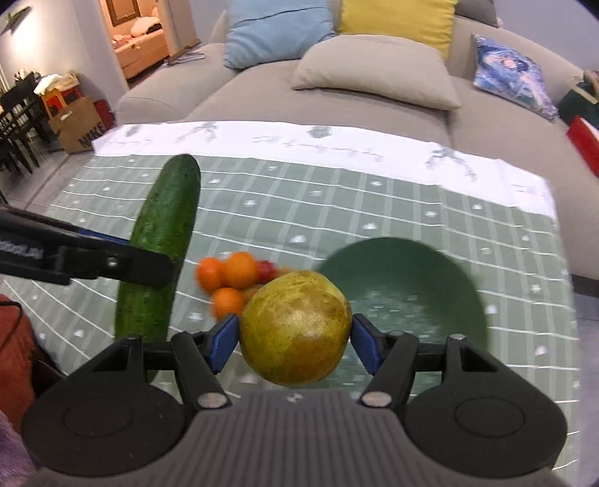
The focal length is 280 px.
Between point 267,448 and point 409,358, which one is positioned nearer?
point 267,448

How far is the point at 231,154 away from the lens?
1.783 feet

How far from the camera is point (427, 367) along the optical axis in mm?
81

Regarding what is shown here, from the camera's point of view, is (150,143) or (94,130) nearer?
(150,143)

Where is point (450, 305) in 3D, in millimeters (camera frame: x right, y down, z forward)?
(172, 59, 272)

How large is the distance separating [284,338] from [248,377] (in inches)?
8.31

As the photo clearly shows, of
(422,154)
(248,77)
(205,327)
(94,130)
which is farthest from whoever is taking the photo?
(94,130)

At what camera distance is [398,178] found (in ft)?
1.519

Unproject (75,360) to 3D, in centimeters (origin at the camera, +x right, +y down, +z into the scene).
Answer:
(-33.5, 16.5, 30.5)

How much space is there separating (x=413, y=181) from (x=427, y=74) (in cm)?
39.2

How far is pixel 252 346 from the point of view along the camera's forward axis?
0.405 ft

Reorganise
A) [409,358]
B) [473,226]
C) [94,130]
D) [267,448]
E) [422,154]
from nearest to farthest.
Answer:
[267,448] < [409,358] < [473,226] < [422,154] < [94,130]

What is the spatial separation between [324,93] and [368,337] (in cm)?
71.3

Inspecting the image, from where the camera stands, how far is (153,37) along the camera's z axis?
7.872 feet

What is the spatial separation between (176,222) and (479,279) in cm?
37.9

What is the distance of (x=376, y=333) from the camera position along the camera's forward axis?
106mm

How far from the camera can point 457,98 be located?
1.787 feet

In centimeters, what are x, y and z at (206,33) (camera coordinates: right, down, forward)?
(-50.9, -124.9, 118.6)

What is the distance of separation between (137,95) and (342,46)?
0.674 m

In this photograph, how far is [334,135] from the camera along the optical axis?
554 mm

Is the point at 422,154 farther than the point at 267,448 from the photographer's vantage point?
Yes

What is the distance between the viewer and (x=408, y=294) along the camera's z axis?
12.45 inches

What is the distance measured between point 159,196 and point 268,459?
15.1 cm
